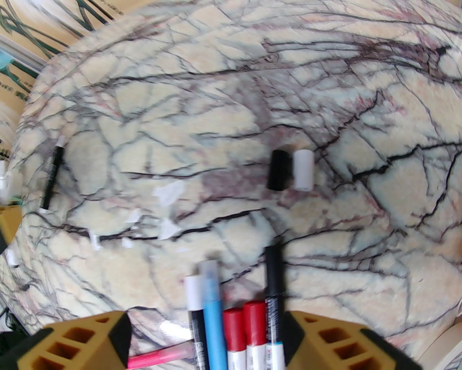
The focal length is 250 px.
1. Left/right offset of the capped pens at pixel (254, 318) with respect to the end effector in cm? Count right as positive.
3.3
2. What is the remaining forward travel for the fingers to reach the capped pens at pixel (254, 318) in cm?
4.3
